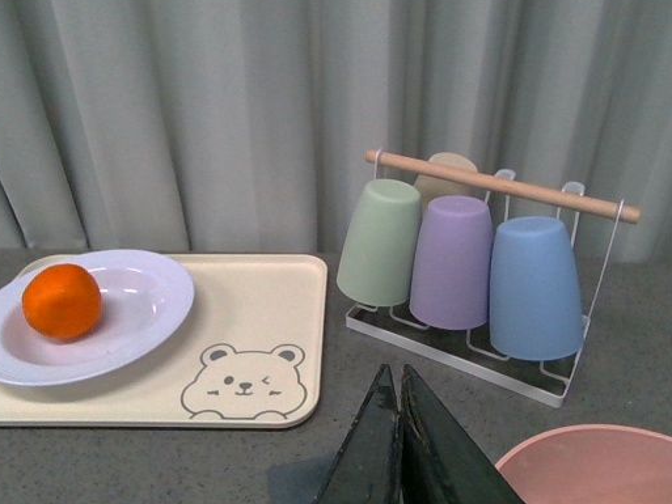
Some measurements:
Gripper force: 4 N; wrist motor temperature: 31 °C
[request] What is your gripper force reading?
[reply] 4 N.
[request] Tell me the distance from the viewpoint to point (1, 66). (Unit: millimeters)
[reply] 579 millimetres
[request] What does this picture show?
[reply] It shows a tabletop with an orange fruit on a plate, a cream tray, a rack of pastel cups and part of a pink container, with a grey curtain behind.
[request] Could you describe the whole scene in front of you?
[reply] On a dark grey surface in front of a grey curtain, a cream tray with a bear drawing sits on the left, holding a pale plate with an orange fruit on it. On the right, upside-down cups in green, purple, blue and beige hang on a rack with a wooden bar. Part of a pink, rounded container shows at the bottom right, and my dark gripper fingers reach in from the bottom.
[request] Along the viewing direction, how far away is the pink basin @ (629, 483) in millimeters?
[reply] 338 millimetres
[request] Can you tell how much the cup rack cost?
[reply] No, I can't tell its price.
